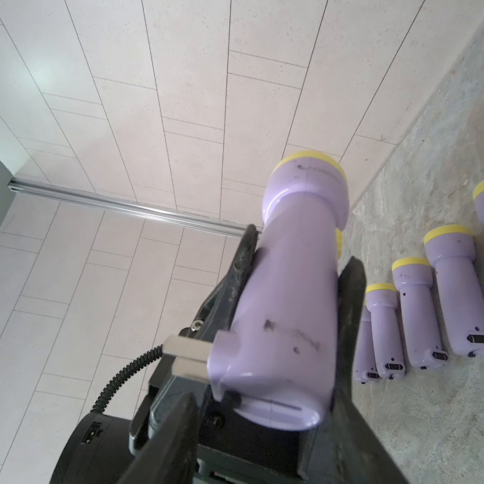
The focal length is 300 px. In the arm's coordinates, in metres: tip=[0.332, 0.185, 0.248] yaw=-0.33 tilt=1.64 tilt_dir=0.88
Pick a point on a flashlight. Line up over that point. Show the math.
Flashlight: at (288, 295)
Where the gripper would land: (287, 409)
Error right in the image ≈ 0.027 m
Error up in the image ≈ 0.022 m
Image right, in the arm's axes = (cos(yaw), sin(yaw)) = (cos(-0.33), sin(-0.33)) = (0.946, -0.324)
Image up, in the arm's axes = (-sin(yaw), cos(yaw)) = (0.324, 0.946)
Move = error right · image right + error up · image up = 0.027 · (0.946, -0.324) + 0.022 · (0.324, 0.946) = (0.033, 0.012) m
Target = tip + move = (0.332, 0.185) + (0.033, 0.012) = (0.365, 0.197) m
Distance to move = √(0.033² + 0.012²) = 0.035 m
Lined up to begin with (within 0.02 m)? 0.035 ≥ 0.02, so no
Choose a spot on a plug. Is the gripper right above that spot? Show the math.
Plug: at (188, 356)
Where the gripper would land: (287, 409)
Error right in the image ≈ -0.003 m
Error up in the image ≈ 0.024 m
Image right, in the arm's axes = (cos(yaw), sin(yaw)) = (cos(-0.33), sin(-0.33)) = (0.946, -0.324)
Image up, in the arm's axes = (-sin(yaw), cos(yaw)) = (0.324, 0.946)
Move = error right · image right + error up · image up = -0.003 · (0.946, -0.324) + 0.024 · (0.324, 0.946) = (0.005, 0.024) m
Target = tip + move = (0.332, 0.185) + (0.005, 0.024) = (0.337, 0.209) m
Distance to move = √(0.005² + 0.024²) = 0.025 m
Lined up (within 0.02 m)? 0.025 ≥ 0.02, so no
